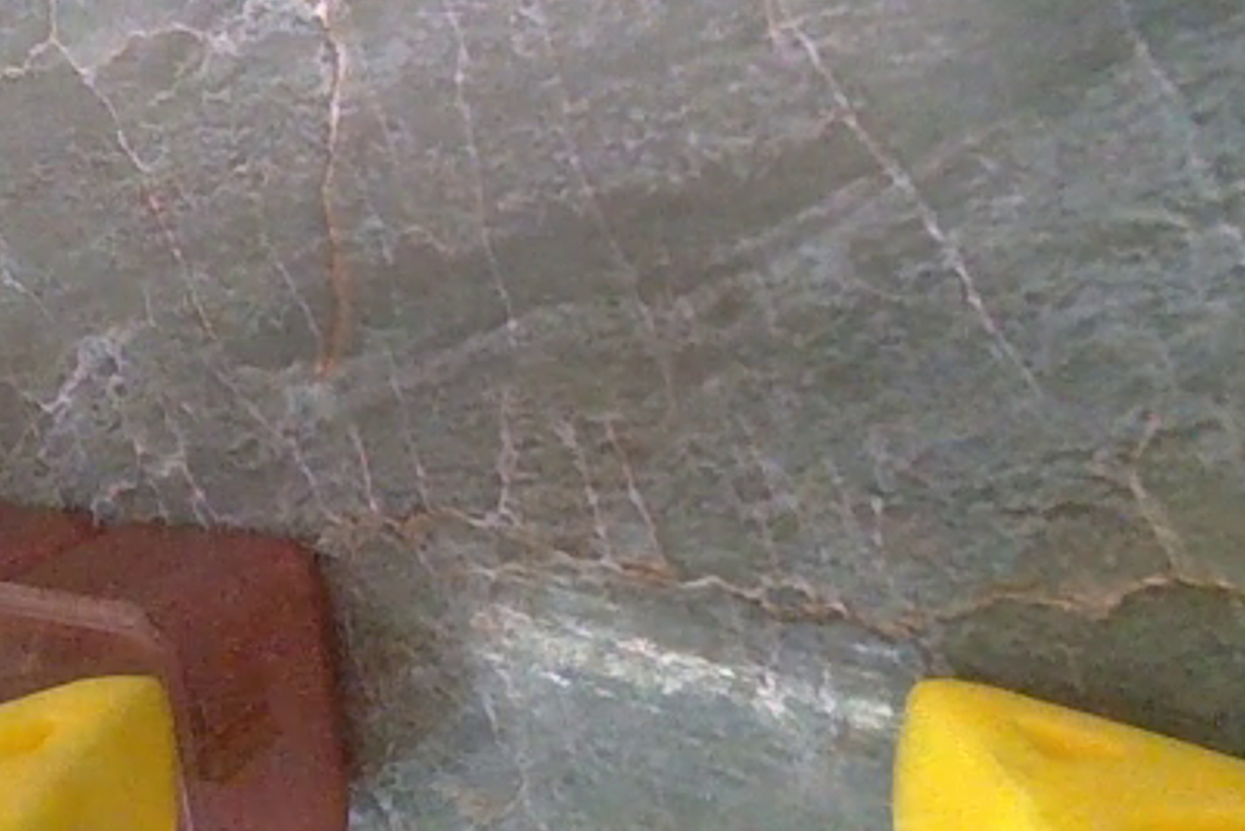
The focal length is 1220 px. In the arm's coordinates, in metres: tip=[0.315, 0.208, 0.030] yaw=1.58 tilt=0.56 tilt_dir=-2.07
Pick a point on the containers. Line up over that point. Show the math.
Containers: pixel (228, 664)
Where the gripper would land: (608, 663)
Gap right in the image ≈ -0.026 m
Gap up in the image ≈ 0.001 m
Image right, in the arm's axes = (cos(yaw), sin(yaw)) = (cos(1.58), sin(1.58)) = (-0.009, 1.000)
Image up, in the arm's axes = (-sin(yaw), cos(yaw)) = (-1.000, -0.009)
Move = gap right · image right + gap up · image up = -0.026 · (-0.009, 1.000) + 0.001 · (-1.000, -0.009) = (-0.001, -0.026) m
New position = tip + move = (0.315, 0.208) + (-0.001, -0.026) = (0.314, 0.182) m
Distance to move = √((-0.001)² + (-0.026)²) = 0.026 m
Lined up before moving (within 0.02 m)? 0.026 ≥ 0.02, so no
